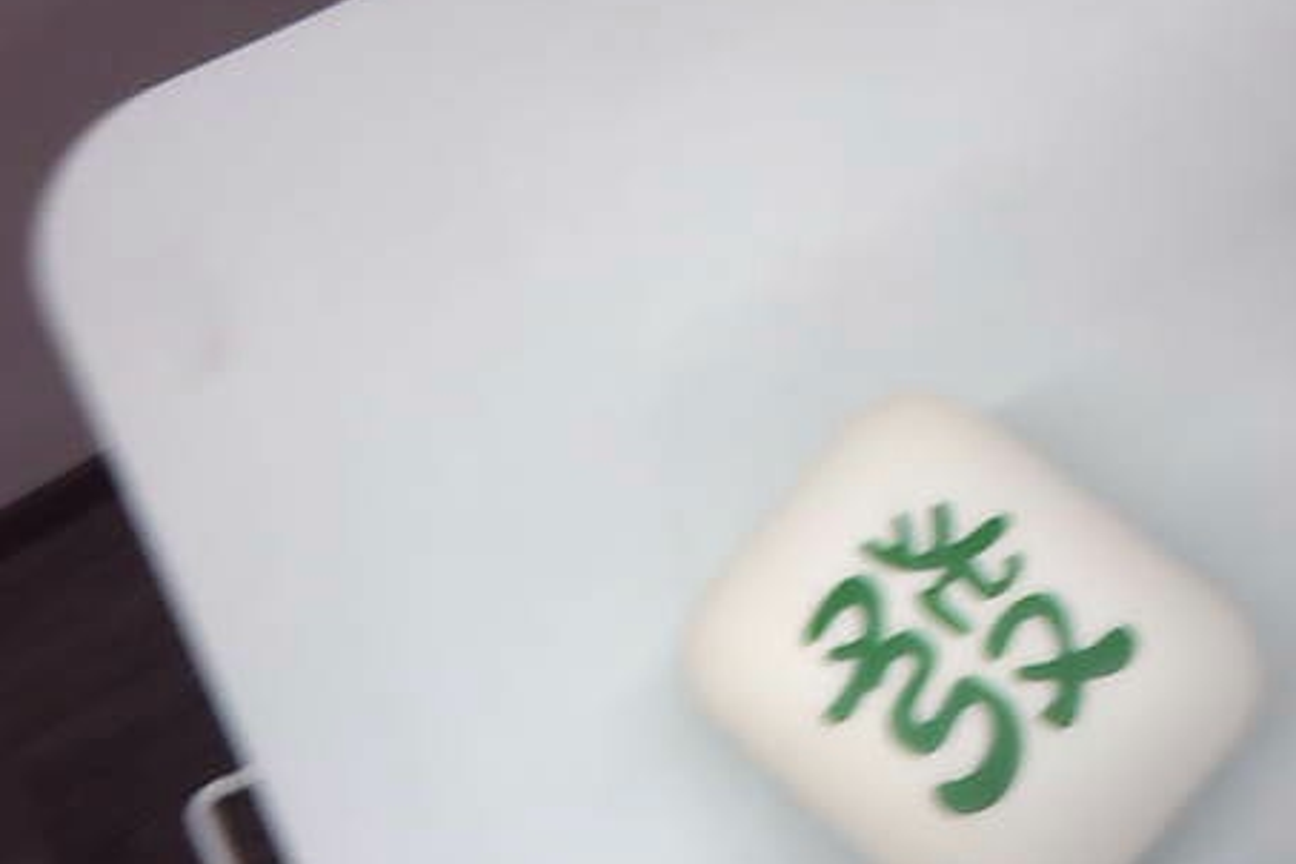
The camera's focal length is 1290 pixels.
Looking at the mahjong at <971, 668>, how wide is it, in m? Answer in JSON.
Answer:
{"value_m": 0.096}
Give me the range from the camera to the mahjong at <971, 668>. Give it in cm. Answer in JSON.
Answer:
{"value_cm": 24.2}
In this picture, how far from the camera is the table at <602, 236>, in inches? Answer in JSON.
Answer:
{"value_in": 13.6}
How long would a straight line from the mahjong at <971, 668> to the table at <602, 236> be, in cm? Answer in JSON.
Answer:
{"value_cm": 17.2}
